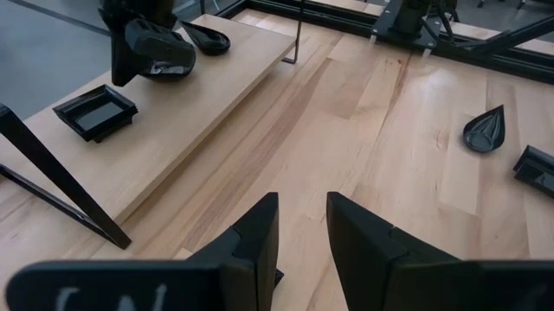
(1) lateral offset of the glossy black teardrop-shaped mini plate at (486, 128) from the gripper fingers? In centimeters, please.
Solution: 28.1 cm right
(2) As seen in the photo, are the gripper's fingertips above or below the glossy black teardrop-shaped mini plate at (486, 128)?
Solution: below
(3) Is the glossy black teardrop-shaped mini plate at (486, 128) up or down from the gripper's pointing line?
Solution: down
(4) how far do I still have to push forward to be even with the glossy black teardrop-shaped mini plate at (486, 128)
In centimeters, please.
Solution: approximately 28.7 cm
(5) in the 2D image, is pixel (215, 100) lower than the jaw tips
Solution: no
